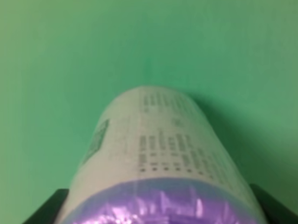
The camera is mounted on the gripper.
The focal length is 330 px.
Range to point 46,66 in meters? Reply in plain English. Estimated at 0.18 m.
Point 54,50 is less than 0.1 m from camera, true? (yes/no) No
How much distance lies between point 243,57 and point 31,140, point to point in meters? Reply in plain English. Roughly 0.13 m in a straight line.
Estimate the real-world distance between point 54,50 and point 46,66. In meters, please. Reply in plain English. approx 0.01 m
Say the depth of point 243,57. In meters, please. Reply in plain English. Maybe 0.18 m.
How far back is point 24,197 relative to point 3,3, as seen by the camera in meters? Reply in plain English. Estimated 0.04 m.
